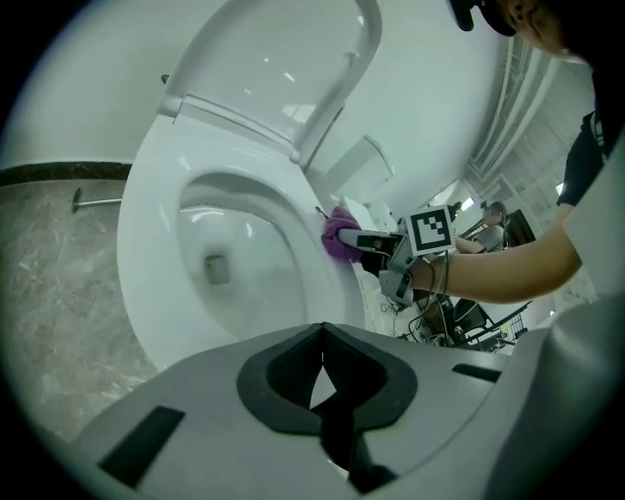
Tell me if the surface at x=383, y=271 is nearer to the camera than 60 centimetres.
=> yes
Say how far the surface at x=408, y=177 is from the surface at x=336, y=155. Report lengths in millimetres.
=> They're about 1292 millimetres apart.
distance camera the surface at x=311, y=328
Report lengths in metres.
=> About 0.096 metres from the camera.
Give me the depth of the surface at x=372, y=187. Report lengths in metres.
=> It's about 0.857 metres away.
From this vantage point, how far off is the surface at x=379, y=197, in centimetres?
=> It's 172.3 centimetres away.
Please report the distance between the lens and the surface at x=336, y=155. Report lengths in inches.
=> The depth is 36.8 inches.
